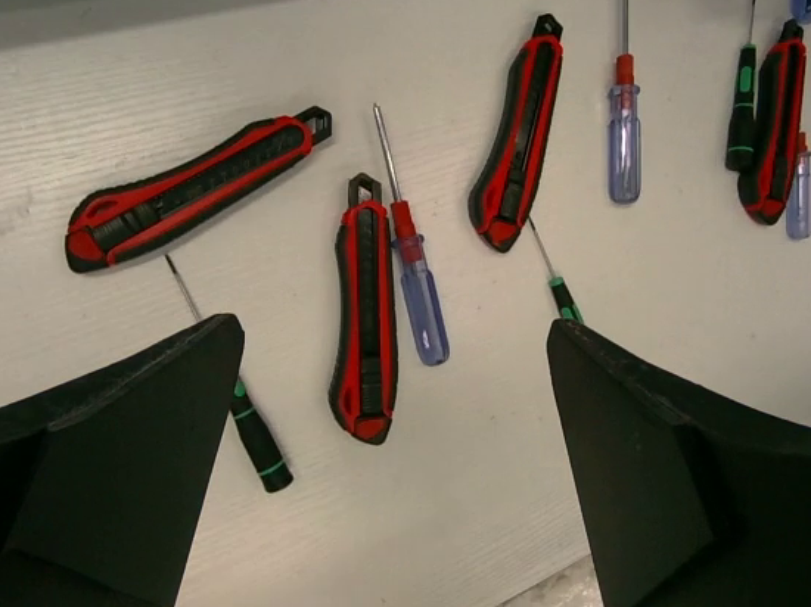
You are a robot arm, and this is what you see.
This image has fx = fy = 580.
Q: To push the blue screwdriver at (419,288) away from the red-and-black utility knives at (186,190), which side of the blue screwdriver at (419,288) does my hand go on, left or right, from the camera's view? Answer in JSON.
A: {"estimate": "left"}
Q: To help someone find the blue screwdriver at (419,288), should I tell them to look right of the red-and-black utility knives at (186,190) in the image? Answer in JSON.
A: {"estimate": "yes"}
